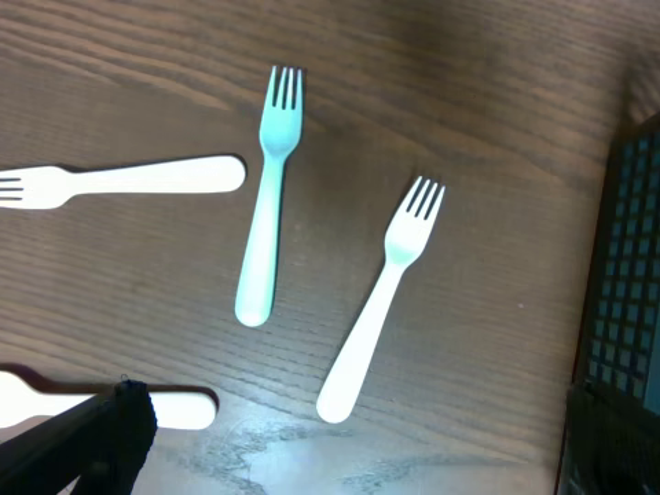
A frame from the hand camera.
How far should I advance the hand so its fingertips are level with the white fork at (36, 187) (centimetres)? Number only. -> 19
How far should I advance the hand so its fingertips are level with the white handle at (344, 382) (centimetres)? Number only. -> 14
How far do I need to slide sideways to line up with the white fork at (36, 187) (centimetres)? Number only. Use signs: + is right. -> -20
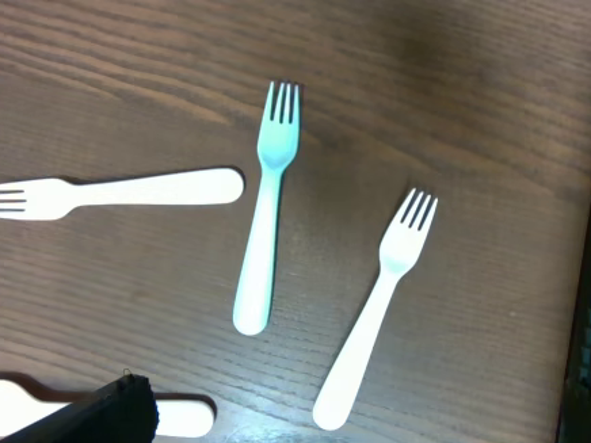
How far should I advance the hand so its fingertips are level with the white fork at (35, 198) (centimetres)? Number only. -> 19
How far should I advance the hand so its fingertips are level with the white handle at (340, 388) (centimetres)? Number only. -> 14
How far do I need to slide sideways to line up with the white fork at (35, 198) (centimetres)? Number only. Positive means right. -> -20
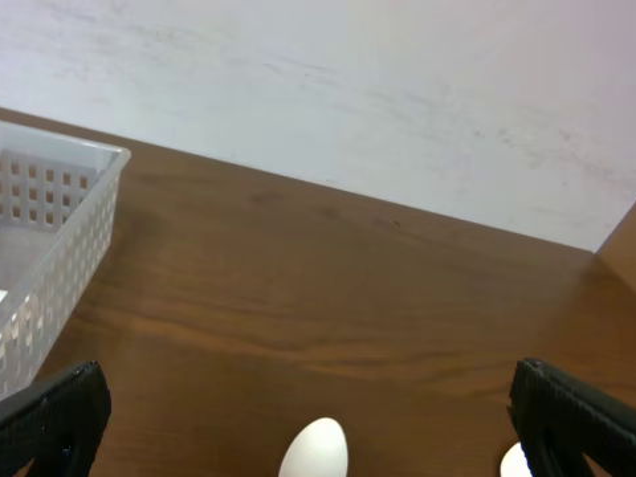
How far should I advance the hand so its fingertips are level with the white basket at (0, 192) (centimetres)? Number only. -> 26
How far do I need to slide sideways to line up with the white basket (centimetres)? Number only. Use signs: + is right. -> -25
